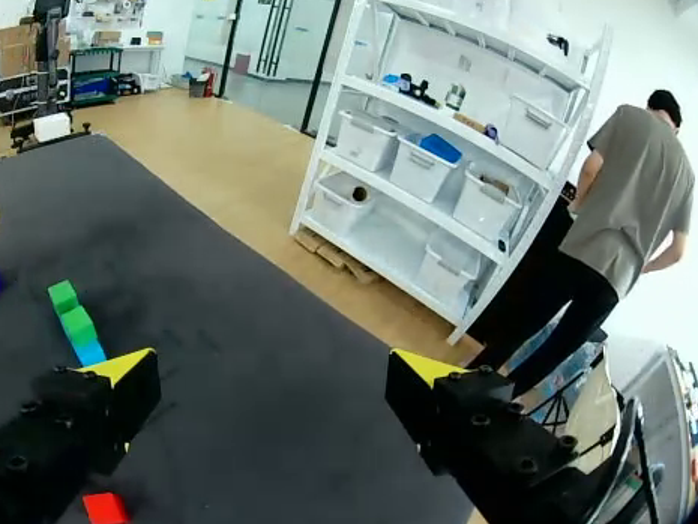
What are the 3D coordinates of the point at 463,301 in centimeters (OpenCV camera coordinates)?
(62.9, 21.4, 165.2)

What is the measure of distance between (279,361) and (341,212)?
1329 mm

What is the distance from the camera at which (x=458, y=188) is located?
5.221ft

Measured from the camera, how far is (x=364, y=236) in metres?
1.802

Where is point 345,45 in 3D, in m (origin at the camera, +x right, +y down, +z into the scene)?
(0.034, -0.994, 1.230)

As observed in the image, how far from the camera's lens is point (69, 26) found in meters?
1.890

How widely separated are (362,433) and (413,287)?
4.302 feet

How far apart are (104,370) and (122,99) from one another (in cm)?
437.0

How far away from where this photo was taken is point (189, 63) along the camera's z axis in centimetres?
355.6

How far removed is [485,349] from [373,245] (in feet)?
2.828

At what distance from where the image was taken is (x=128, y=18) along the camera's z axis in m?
2.482

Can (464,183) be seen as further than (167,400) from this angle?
Yes

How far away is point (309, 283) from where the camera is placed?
160.2 cm

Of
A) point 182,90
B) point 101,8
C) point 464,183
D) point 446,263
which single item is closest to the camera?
point 464,183

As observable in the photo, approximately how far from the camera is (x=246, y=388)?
33.5cm

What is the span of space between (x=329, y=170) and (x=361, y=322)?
2.854 ft

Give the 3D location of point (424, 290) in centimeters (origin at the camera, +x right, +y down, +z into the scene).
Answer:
(39.4, 14.9, 162.3)

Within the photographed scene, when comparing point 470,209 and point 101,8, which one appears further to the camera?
point 101,8

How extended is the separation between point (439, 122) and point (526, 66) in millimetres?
706

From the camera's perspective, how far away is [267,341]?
0.398 m

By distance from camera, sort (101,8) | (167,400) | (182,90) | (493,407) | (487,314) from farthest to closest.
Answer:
(182,90) > (101,8) > (487,314) > (167,400) > (493,407)

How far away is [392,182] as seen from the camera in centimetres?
147.9
